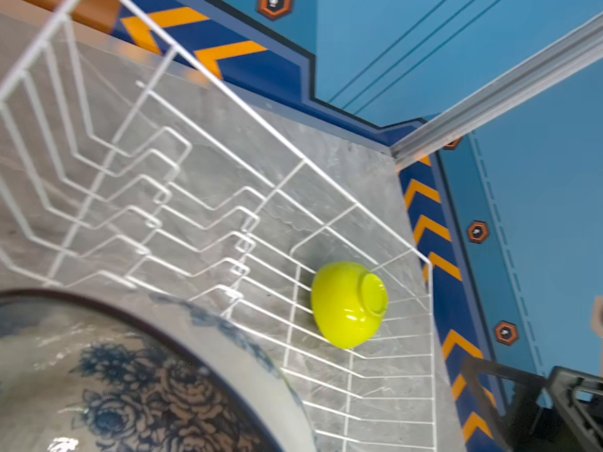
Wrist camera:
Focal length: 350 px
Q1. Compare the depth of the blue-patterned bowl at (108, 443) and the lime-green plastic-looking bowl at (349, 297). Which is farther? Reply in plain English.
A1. I'd go with the lime-green plastic-looking bowl.

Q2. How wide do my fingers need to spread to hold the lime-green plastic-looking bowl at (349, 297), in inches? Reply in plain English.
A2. Maybe 3.8 inches.

